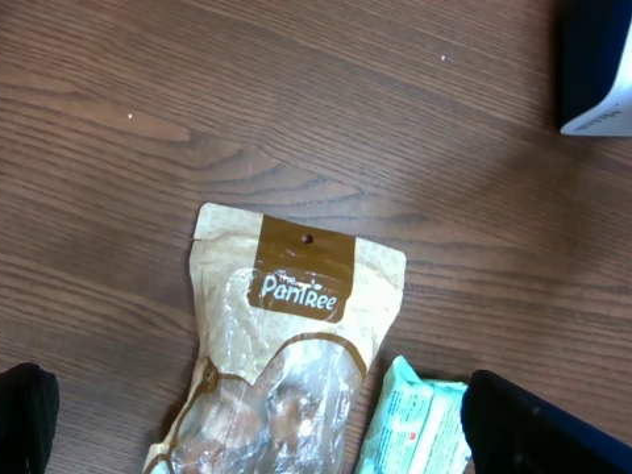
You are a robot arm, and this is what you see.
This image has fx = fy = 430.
Along the gripper's axis, how far is the PanTree snack pouch at (x=292, y=328) ahead of the jaws? [inches] Tell me briefly.
=> About 6.2 inches, forward only.
From the tips of the fingers, how far forward along the approach axis is the teal packet at (x=420, y=420)? [inches] Tell me briefly.
=> The teal packet at (x=420, y=420) is 5.3 inches ahead.
In the end effector's frame, what's the up/down move from the current aim to the teal packet at (x=420, y=420)? [inches] Tell me briefly.
=> You need 6.5 inches down.
how much left or right till im lined up with the teal packet at (x=420, y=420)
[inches] Tell me briefly.
=> It's 4.4 inches right.
Sideways adjustment for the PanTree snack pouch at (x=292, y=328)? [inches] Tell me briefly.
=> Maybe 1.0 inches right.
